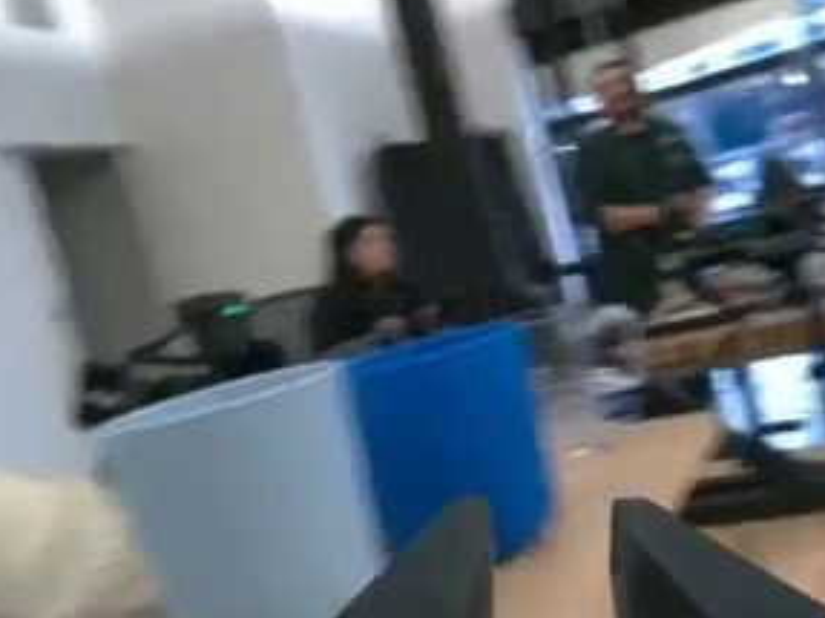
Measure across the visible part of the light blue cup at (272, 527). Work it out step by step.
Physical size ~ 6.5 cm
Edge pixels: (153, 567), (369, 495)
Apparent size = sqrt((369 - 153)**2 + (567 - 495)**2) = 228 px
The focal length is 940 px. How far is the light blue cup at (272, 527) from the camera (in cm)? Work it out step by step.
Distance from the camera = focal length * physical size / apparent size = 940 * 6.5 / 228 = 26.8 cm
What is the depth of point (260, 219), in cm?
458.3
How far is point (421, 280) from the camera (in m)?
3.275
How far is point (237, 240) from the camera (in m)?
4.639
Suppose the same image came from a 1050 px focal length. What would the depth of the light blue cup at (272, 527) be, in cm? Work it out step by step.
Distance from the camera = focal length * physical size / apparent size = 1050 * 6.5 / 228 = 29.9 cm
